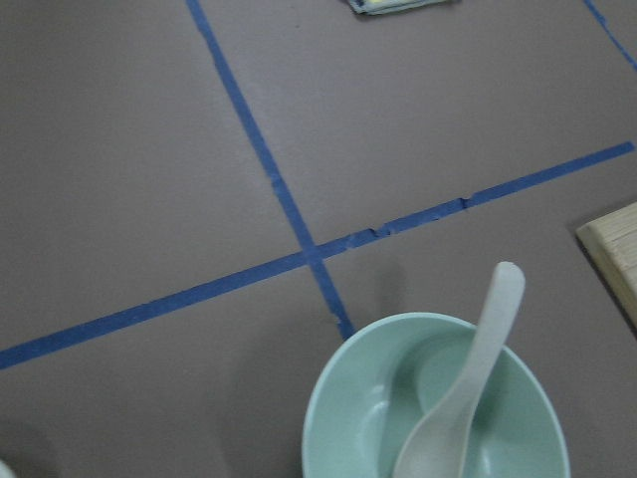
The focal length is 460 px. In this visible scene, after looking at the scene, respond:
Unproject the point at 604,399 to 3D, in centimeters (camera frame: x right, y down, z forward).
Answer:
(19.1, 10.6, 30.9)

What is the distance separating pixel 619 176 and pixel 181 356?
0.377m

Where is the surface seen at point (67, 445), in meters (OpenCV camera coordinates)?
(-0.128, 0.103, 0.234)

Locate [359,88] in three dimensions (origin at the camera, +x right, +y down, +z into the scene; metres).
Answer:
(0.032, -0.121, 0.366)

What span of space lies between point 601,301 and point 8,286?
15.32 inches

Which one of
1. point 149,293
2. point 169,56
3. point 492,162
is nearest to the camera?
point 149,293

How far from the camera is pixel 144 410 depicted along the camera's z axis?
24.8cm

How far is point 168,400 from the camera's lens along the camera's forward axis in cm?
25.2

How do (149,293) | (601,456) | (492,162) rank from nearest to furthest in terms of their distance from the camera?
(149,293) < (601,456) < (492,162)

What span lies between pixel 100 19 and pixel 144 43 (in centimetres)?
3.7

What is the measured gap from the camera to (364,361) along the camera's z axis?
9.80 inches

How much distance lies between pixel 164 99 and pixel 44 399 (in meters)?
0.203

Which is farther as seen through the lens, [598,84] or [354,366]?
[598,84]

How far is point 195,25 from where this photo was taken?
1.163 feet

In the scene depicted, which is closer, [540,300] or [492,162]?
[540,300]

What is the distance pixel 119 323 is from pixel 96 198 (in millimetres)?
81

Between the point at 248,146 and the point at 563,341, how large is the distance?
0.257 meters

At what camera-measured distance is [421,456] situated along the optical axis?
252 mm

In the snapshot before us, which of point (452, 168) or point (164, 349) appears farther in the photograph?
point (452, 168)

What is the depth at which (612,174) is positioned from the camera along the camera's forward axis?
390 millimetres

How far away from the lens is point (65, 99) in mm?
307

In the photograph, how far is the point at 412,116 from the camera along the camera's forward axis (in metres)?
0.367

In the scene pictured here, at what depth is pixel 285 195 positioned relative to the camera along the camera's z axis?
12.43 inches
